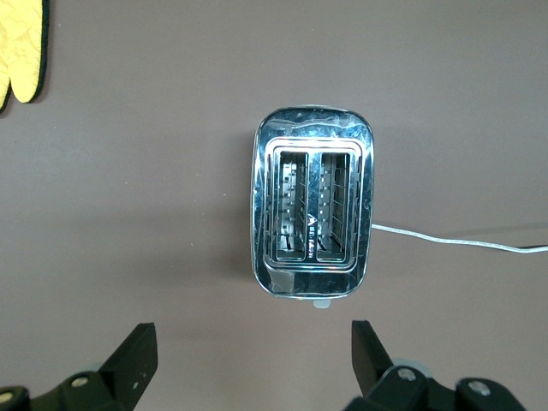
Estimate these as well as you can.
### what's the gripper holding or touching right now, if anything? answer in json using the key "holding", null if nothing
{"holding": null}

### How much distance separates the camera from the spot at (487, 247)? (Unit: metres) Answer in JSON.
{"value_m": 0.603}

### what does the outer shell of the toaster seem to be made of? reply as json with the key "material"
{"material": "shiny metal"}

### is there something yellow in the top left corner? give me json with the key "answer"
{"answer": "yes"}

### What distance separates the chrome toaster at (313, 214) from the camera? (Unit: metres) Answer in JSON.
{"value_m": 0.418}

